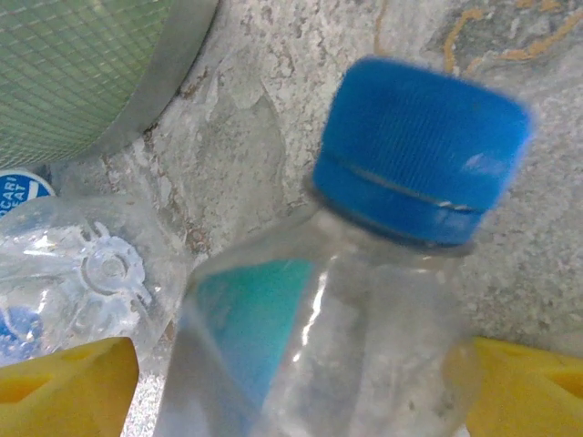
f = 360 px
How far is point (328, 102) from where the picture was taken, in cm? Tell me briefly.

I'd say 9.6 cm.

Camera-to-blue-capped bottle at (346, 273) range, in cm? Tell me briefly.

Somewhere near 9.1 cm.

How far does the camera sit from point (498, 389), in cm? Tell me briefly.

Maybe 7.5 cm.

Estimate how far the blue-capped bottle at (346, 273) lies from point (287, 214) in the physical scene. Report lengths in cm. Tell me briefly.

approx 2.9 cm

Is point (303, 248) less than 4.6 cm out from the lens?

No.

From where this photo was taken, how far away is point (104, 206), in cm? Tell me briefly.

Estimated at 14.5 cm.

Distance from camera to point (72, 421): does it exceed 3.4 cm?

Yes.

